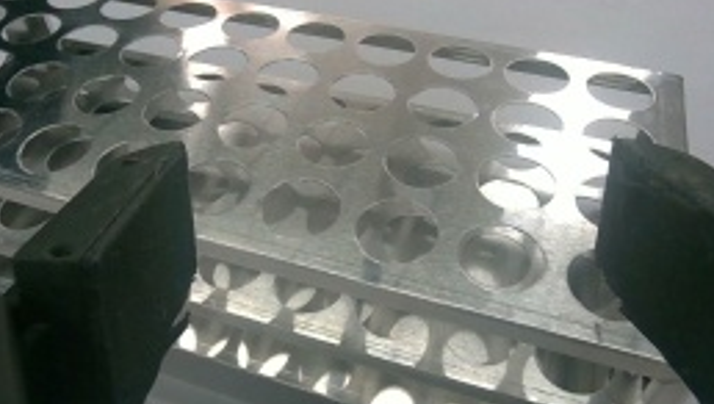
Query: Where in the image do you see the empty metal rack, and how far from the camera (in centimetres)? (Use "can't see it" if it's out of view.)
Result: (294,186), 14.5 cm
Query: Say the depth of the point at (582,170). In centimetres, please.
Result: About 14.8 cm.
Query: Distance of the point at (369,40) from the lens? In centimetres, please.
Result: 19.3 cm from the camera.
